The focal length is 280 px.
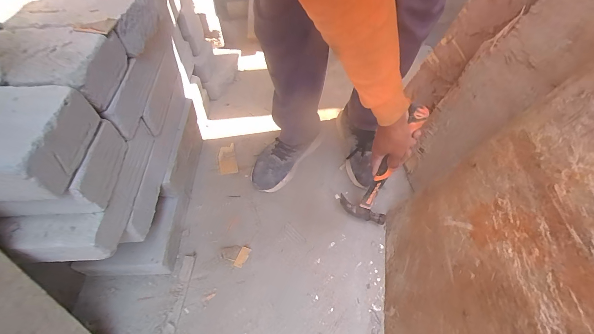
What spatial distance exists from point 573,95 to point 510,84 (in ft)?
0.585

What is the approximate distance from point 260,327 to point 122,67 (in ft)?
1.920

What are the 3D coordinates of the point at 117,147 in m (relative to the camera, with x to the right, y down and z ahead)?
(-0.311, -0.033, 0.476)

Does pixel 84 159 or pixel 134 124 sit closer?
pixel 84 159

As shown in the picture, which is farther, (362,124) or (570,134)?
(362,124)

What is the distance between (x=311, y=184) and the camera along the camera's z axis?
80.9cm

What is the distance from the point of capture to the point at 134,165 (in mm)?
536

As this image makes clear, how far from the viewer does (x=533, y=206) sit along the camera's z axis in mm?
377

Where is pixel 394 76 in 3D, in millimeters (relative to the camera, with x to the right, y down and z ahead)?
(152, -141, 429)

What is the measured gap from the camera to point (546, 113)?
401 mm

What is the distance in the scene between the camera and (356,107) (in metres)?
0.768

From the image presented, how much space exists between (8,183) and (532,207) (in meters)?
0.657

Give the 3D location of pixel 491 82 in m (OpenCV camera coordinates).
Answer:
(0.406, -0.177, 0.575)

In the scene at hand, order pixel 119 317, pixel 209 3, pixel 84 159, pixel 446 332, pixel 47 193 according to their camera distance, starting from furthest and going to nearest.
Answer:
1. pixel 209 3
2. pixel 119 317
3. pixel 446 332
4. pixel 84 159
5. pixel 47 193

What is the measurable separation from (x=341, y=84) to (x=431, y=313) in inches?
30.58

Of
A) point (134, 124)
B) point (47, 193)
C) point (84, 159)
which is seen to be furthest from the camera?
point (134, 124)

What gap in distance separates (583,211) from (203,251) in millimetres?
697

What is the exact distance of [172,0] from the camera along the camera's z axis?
2.380 ft

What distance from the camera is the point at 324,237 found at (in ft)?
2.334

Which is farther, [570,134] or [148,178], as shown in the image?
[148,178]

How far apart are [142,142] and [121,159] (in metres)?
0.081

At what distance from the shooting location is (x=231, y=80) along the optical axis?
3.389 feet

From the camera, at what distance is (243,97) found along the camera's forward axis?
105.0 centimetres
